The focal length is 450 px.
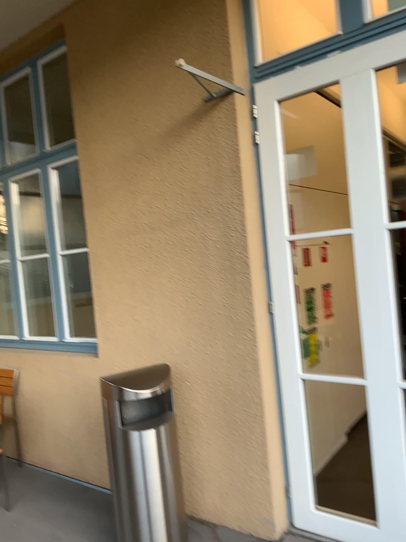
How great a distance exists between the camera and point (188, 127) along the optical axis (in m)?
2.72

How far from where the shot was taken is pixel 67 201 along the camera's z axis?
3.85m

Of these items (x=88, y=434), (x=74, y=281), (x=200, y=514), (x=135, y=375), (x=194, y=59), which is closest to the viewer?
(x=135, y=375)

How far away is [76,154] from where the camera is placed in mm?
3354

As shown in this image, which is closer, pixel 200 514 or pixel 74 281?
pixel 200 514

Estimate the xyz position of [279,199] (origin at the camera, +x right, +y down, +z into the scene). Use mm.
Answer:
(435, -372, 2537)

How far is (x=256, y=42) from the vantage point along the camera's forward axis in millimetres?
2658

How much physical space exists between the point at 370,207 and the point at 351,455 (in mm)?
2166

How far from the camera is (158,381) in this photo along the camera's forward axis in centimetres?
245

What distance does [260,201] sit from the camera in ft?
8.45

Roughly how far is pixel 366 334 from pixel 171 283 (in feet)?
3.94

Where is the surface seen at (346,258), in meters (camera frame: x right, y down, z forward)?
(1.36, -0.06, 4.22)

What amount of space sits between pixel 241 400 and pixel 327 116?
2618 millimetres

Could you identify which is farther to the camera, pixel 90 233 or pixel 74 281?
pixel 74 281

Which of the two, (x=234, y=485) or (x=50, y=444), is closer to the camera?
(x=234, y=485)

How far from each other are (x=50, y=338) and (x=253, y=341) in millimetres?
2163

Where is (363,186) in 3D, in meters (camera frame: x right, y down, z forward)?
(0.80, -0.39, 2.23)

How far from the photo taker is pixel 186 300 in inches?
111

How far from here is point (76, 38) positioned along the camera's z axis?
3248 millimetres

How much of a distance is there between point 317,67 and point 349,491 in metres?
2.61

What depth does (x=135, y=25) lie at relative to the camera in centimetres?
292

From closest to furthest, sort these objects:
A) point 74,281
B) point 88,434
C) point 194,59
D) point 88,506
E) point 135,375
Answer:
point 135,375, point 194,59, point 88,506, point 88,434, point 74,281

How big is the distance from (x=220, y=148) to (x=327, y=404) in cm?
226
